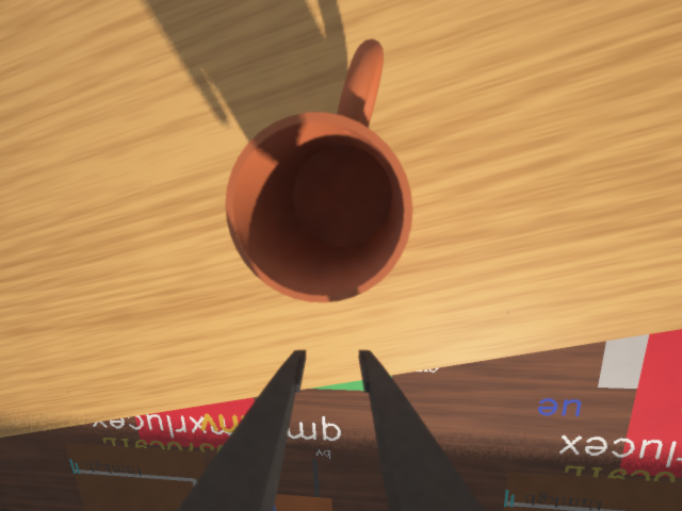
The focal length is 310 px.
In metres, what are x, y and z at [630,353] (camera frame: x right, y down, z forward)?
(0.194, 0.066, 0.210)

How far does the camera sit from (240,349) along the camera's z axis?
9.53 inches

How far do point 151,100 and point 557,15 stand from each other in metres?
0.243

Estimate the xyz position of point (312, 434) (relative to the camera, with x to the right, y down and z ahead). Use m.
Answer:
(-0.023, 0.146, 0.255)

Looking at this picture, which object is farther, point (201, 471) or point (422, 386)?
point (201, 471)

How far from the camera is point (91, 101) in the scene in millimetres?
207

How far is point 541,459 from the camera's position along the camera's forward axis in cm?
23.8

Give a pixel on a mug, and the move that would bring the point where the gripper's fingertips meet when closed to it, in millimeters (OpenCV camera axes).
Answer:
(322, 196), offset (-8, -82, 60)

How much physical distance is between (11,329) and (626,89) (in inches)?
18.41

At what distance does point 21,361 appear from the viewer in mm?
269

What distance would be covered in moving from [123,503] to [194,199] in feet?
1.005

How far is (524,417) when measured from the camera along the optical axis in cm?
23.1

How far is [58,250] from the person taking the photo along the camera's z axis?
23.8cm

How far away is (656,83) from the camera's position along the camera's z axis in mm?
171

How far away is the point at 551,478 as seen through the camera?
241 mm

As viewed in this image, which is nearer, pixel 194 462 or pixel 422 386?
pixel 422 386

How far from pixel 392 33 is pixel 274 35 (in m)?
0.069

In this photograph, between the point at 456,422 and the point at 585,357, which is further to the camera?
the point at 456,422
